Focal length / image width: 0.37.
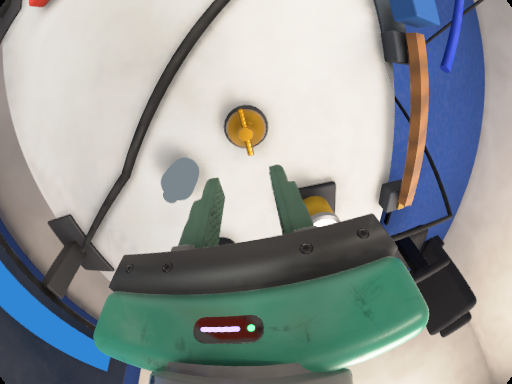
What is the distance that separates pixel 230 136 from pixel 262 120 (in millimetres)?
45

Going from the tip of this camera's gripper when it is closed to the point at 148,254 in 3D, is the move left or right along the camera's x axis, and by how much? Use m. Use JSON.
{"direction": "left", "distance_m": 0.038}

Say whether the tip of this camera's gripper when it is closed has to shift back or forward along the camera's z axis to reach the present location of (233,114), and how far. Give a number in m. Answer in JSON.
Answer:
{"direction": "forward", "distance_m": 0.073}

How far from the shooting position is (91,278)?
1.136m

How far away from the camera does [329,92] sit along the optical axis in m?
0.228

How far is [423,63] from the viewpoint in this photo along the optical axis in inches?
5.48

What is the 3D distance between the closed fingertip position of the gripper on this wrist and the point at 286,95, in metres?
0.153

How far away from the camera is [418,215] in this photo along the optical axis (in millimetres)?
1413

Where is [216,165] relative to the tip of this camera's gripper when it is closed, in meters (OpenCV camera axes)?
(-0.052, -0.032, 0.130)

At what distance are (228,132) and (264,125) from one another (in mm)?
46

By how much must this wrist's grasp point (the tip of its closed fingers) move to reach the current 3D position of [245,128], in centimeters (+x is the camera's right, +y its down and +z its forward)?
(-0.4, -6.4, 5.5)

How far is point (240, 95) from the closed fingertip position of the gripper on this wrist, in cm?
14.3

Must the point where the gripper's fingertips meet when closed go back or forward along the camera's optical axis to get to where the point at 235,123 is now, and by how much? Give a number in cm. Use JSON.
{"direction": "forward", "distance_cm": 6.5}

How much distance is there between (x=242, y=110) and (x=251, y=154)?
0.055 meters

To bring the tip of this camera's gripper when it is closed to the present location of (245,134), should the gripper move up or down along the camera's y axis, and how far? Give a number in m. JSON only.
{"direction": "up", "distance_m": 0.058}

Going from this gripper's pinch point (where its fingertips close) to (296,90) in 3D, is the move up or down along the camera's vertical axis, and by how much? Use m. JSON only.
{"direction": "up", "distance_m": 0.129}

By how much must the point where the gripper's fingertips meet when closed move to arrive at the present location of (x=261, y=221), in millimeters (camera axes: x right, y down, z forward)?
(18, 62, 191)

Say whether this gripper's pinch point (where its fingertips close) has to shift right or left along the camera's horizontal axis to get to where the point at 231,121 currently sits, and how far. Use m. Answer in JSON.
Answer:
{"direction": "left", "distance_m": 0.022}

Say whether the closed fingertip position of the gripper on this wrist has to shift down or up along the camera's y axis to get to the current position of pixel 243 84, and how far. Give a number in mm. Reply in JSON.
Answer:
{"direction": "up", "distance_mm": 133}

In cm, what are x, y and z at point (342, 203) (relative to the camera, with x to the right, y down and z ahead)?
(16.2, 2.2, 33.2)
